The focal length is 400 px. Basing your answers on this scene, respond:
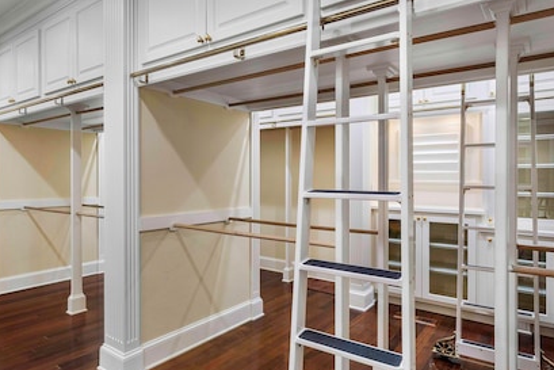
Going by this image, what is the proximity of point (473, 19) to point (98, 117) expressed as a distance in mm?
3494

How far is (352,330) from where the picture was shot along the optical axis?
336 cm

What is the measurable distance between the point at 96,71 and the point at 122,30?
1.65ft

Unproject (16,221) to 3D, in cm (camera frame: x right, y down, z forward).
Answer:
(-294, 41, 416)

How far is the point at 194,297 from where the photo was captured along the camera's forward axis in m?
2.96

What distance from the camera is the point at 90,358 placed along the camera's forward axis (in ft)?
8.60

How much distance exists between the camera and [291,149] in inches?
213

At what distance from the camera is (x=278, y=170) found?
18.6ft

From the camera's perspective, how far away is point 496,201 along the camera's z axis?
5.23 feet

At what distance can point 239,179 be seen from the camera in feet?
11.4

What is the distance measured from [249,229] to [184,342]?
1216mm

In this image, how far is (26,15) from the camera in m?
3.41

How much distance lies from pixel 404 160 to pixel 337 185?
1.97ft

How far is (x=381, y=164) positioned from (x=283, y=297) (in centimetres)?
240

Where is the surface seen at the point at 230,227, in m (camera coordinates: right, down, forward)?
(-0.41, 0.37, 3.37)

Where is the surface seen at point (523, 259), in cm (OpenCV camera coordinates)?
(204, 65, 356)

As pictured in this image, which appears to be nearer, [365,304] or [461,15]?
[461,15]

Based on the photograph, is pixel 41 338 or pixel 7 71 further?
pixel 7 71

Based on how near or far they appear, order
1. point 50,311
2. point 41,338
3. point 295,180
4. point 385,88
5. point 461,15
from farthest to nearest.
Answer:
point 295,180 > point 50,311 > point 41,338 > point 385,88 > point 461,15

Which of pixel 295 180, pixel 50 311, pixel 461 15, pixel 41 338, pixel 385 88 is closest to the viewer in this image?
pixel 461 15

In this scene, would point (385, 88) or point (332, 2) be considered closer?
point (332, 2)

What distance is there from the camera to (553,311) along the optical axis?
332 centimetres

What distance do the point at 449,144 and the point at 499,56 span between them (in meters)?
2.48
